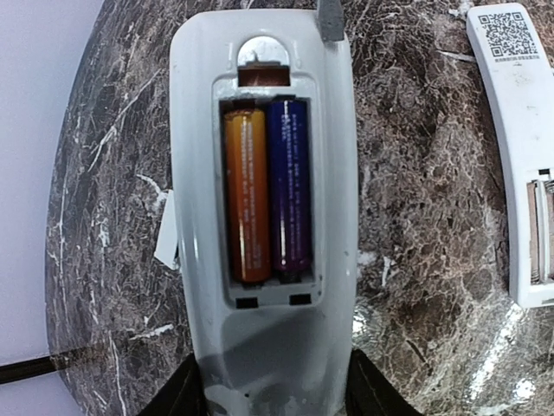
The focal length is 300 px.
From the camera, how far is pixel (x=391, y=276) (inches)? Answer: Approximately 5.7 in.
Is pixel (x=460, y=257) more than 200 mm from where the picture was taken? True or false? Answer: False.
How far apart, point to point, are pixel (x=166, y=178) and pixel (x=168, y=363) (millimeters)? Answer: Approximately 170 mm.
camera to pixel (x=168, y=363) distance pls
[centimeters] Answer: Approximately 24.0 cm.
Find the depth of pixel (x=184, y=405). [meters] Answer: Approximately 0.066 m.
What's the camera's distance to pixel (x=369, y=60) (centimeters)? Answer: Approximately 15.3 cm.
